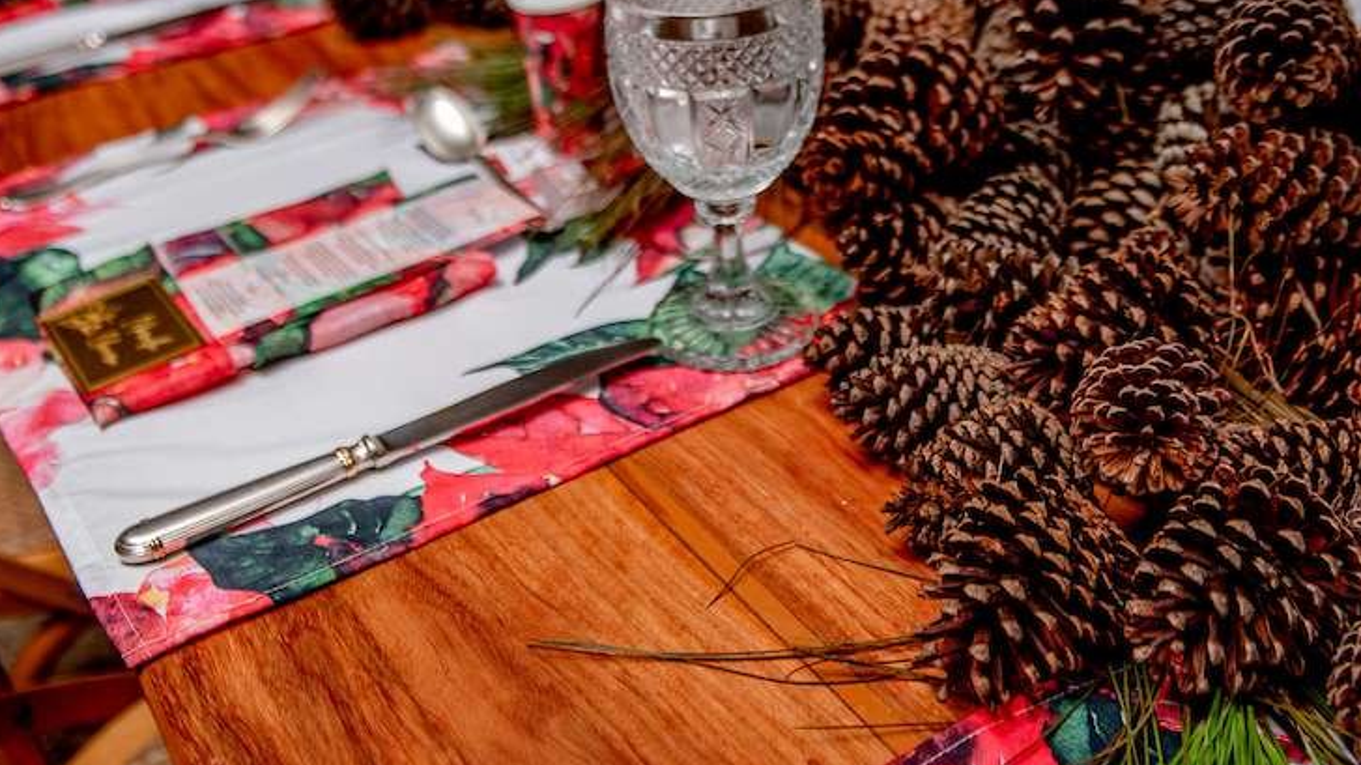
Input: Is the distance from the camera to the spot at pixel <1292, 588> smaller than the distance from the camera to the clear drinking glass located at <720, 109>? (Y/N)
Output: Y
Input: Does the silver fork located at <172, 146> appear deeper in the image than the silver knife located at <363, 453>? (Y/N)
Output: Y
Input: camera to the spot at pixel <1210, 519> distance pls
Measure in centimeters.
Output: 44.8 cm.
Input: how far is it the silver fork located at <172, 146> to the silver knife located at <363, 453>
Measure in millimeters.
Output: I'd say 307 mm.
